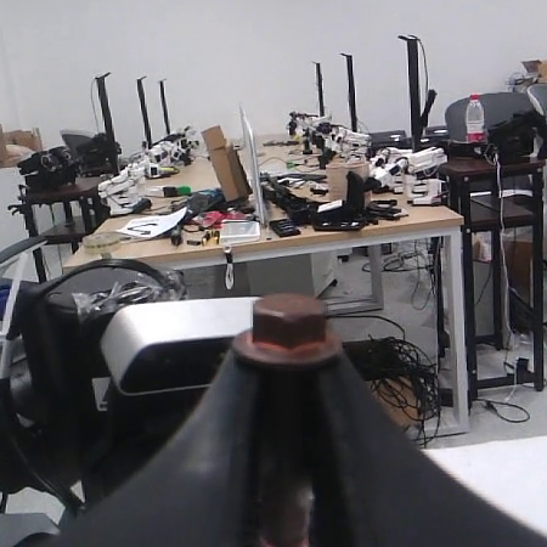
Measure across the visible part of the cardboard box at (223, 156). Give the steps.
Physical size ≈ 27.9 cm
Edge pixels: (212, 127), (239, 198)
Apparent size = √((239 − 212)² + (198 − 127)²) = 76 px
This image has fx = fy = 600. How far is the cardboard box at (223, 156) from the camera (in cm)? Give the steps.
Distance from the camera = focal length × physical size / apparent size = 600 × 27.9 / 76 = 220.3 cm
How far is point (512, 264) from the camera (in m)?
2.53
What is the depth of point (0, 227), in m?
3.81
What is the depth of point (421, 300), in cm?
304.7
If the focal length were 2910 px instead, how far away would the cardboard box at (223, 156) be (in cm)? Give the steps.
Distance from the camera = focal length × physical size / apparent size = 2910 × 27.9 / 76 = 1068.3 cm
